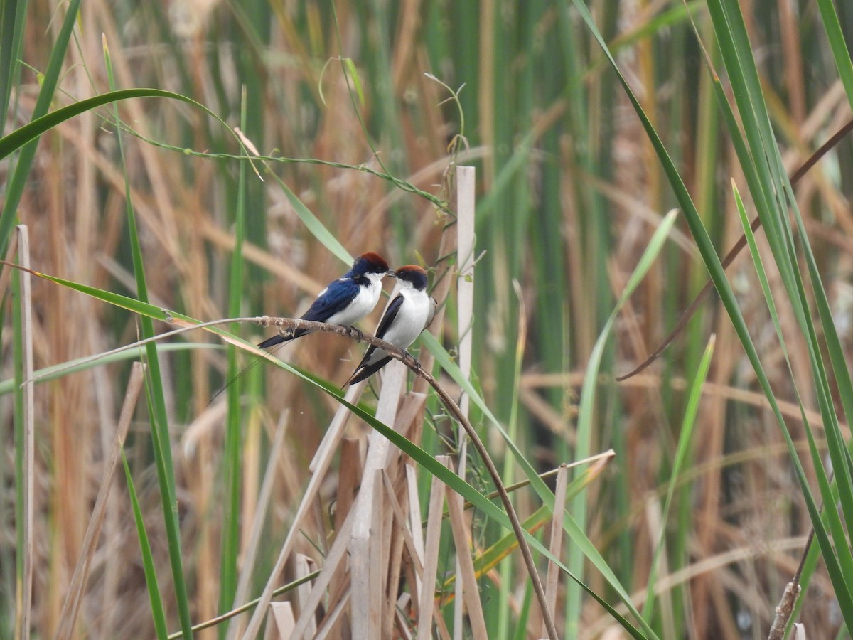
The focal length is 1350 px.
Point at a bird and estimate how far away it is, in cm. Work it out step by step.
Pixel: (342, 298)
Opposite edges: (259, 347), (387, 265)
Apparent span = sqrt((387 - 259)**2 + (347 - 265)**2) = 152 px
True span ~ 12.3 cm
Distance from the camera = focal length * true span / apparent span = 1350 * 12.3 / 152 = 109.2 cm
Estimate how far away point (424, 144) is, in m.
1.213
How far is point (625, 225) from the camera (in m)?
1.396
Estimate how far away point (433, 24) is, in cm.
116.5
